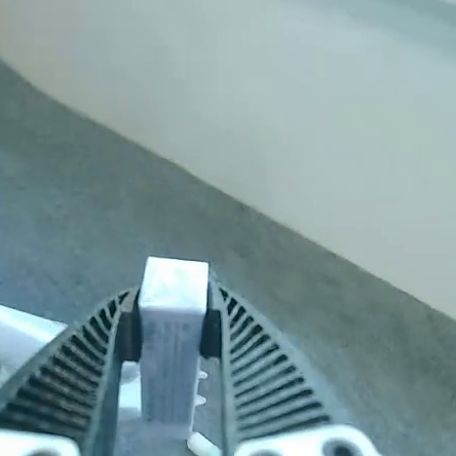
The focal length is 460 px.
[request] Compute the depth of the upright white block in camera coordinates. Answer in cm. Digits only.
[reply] 12.3
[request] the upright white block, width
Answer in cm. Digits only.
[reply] 1.6
